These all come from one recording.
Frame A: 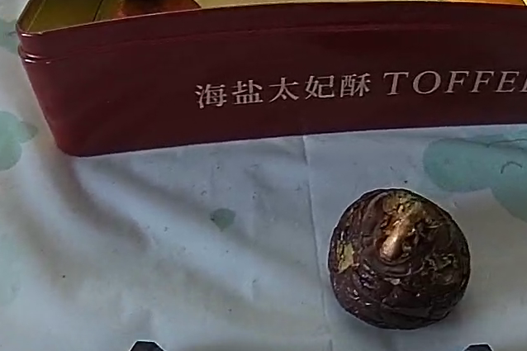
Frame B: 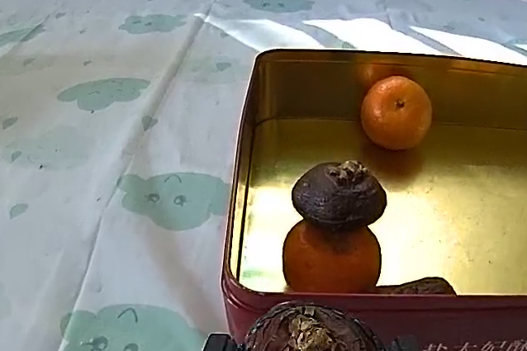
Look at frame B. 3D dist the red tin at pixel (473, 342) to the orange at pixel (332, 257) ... 6 cm
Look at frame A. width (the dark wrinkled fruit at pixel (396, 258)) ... 4 cm
